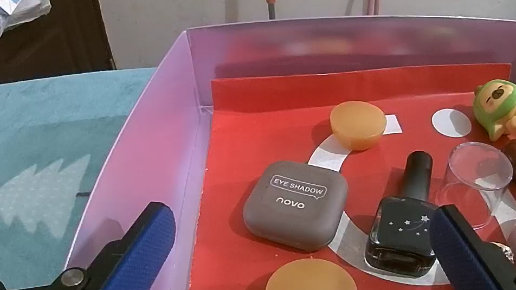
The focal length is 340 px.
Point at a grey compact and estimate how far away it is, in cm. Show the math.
Location: (295, 205)
Edges: (252, 190), (341, 217)
Span in pixels = sqrt((341 - 252)**2 + (217 - 190)**2) = 93 px
Actual span ~ 4.7 cm
Depth = focal length * actual span / span in pixels = 340 * 4.7 / 93 = 17.2 cm
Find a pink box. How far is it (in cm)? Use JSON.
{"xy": [156, 158], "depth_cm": 16.0}
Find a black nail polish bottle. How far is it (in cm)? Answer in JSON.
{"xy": [398, 246], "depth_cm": 13.6}
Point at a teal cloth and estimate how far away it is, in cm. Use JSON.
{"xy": [45, 134], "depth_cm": 23.6}
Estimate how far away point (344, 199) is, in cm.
16.8
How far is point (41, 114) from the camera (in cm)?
26.2
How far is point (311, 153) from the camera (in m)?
0.21
